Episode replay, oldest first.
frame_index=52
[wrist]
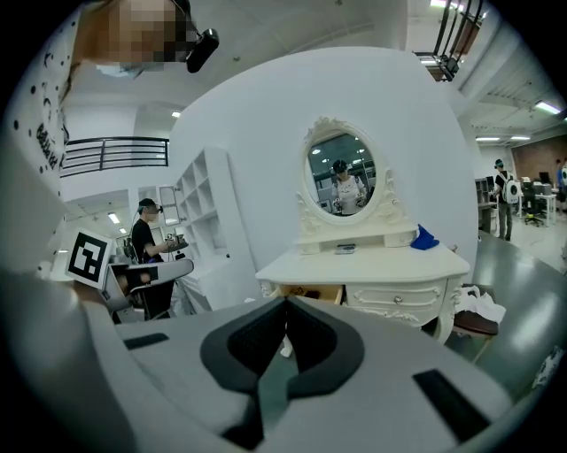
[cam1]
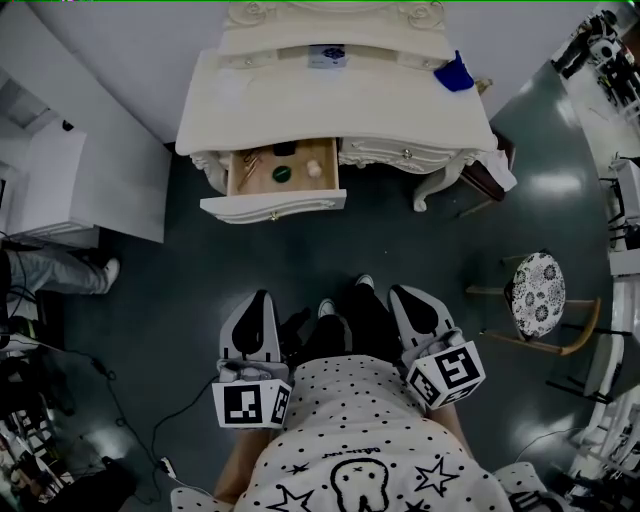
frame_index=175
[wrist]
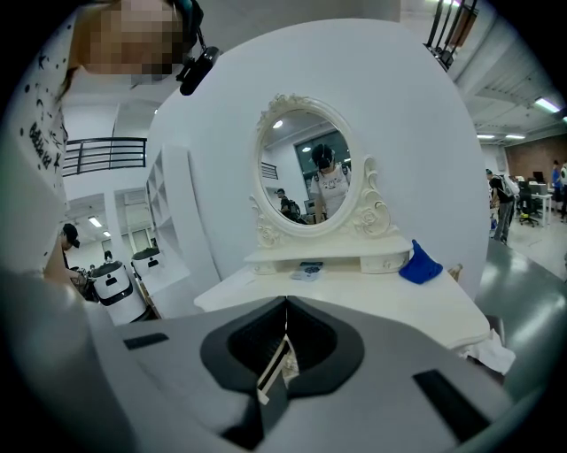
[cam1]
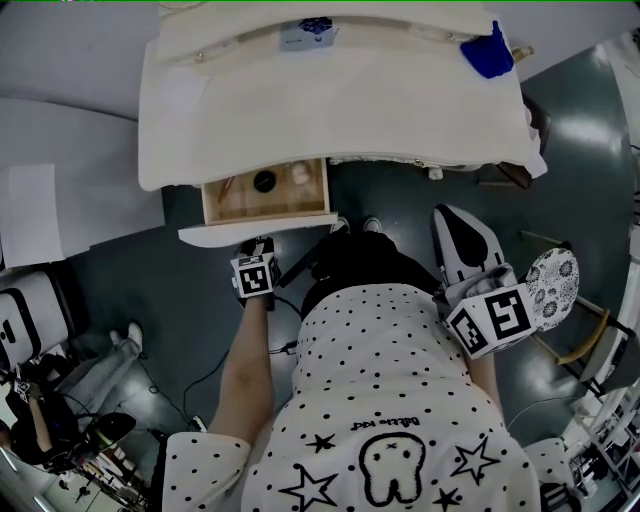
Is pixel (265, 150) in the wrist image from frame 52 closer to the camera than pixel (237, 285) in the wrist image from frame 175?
No.
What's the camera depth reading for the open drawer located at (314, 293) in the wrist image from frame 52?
~625 mm.
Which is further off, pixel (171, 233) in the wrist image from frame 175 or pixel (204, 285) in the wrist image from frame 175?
Pixel (171, 233) in the wrist image from frame 175.
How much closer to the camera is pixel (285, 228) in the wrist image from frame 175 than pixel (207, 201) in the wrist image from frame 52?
613 mm.
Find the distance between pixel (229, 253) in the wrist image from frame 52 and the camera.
~1161 mm.
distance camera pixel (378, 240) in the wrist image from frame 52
~695 mm.
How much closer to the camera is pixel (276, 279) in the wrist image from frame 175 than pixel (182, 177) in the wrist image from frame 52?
839 mm.
